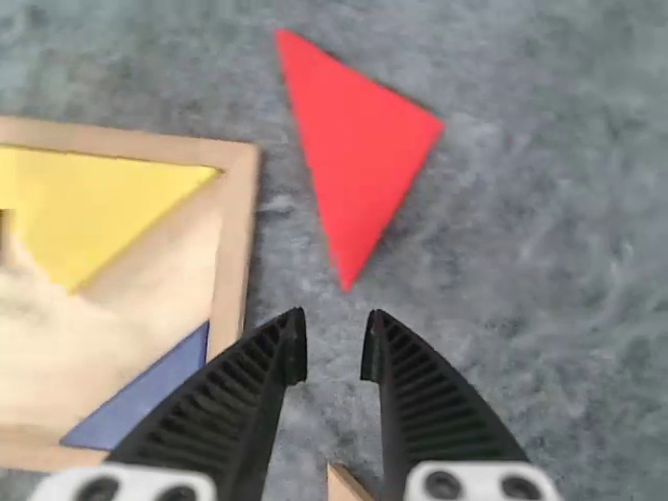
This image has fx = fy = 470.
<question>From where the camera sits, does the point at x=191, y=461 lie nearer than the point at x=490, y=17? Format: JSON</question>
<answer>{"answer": true}</answer>
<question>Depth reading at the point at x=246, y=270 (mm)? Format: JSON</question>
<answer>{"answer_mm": 170}</answer>
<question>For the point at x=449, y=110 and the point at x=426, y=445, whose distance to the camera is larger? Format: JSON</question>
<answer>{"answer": "point at x=449, y=110"}</answer>
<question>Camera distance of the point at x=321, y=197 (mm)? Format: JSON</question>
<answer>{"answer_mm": 167}</answer>
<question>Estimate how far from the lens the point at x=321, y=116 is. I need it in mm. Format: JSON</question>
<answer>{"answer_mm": 166}</answer>
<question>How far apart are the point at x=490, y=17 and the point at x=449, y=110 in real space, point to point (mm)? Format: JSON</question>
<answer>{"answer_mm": 37}</answer>
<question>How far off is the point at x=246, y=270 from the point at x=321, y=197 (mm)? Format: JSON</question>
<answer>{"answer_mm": 38}</answer>
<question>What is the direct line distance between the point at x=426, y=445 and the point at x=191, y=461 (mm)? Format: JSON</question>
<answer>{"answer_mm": 40}</answer>
